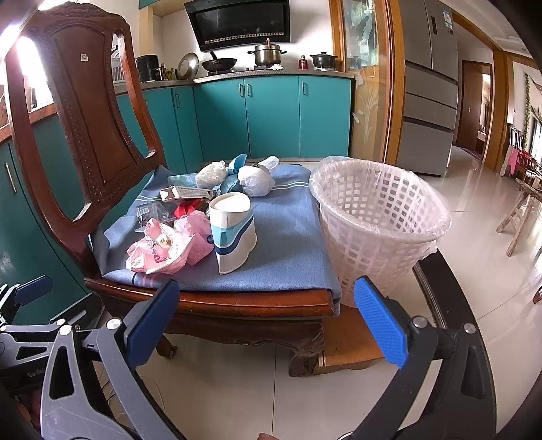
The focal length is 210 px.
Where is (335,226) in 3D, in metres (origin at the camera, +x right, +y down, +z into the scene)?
(0.106, 0.010, 0.319)

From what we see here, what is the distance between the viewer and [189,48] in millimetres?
1446

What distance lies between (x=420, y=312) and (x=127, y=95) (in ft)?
5.017

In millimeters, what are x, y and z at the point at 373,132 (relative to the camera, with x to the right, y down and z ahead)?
(673, -562, 1134)

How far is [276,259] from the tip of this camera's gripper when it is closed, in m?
0.151

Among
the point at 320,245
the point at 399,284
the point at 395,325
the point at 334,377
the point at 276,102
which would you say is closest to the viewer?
the point at 395,325

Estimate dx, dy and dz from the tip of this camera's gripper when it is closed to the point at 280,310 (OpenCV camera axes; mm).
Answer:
(14, 70, 99)

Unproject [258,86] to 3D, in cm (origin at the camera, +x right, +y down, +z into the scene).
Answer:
(-7.8, -102.2, 135.6)

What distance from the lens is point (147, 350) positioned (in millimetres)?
64

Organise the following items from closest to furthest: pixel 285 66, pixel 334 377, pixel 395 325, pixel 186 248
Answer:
pixel 395 325
pixel 186 248
pixel 334 377
pixel 285 66

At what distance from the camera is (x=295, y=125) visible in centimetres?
153.4

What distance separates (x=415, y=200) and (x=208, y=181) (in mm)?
454

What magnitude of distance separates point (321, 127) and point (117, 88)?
1.449 meters

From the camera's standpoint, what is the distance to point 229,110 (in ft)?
4.837

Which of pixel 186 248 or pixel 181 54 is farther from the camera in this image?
pixel 181 54

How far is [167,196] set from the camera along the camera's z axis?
0.316 metres

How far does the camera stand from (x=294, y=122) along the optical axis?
1.517 meters

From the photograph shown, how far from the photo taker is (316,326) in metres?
0.256

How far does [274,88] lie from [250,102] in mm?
224

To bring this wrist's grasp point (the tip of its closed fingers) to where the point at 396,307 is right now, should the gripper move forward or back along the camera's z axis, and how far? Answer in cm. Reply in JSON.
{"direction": "back", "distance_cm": 5.5}

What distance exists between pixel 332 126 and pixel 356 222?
1523mm

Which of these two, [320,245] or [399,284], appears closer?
[320,245]

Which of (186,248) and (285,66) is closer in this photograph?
(186,248)

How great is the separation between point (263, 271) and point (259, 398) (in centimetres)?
45.0

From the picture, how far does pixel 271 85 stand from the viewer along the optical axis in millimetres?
1351

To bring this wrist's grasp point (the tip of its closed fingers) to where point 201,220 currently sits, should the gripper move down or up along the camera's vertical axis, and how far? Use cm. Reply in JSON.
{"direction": "up", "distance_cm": 3.5}

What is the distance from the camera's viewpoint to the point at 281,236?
319mm
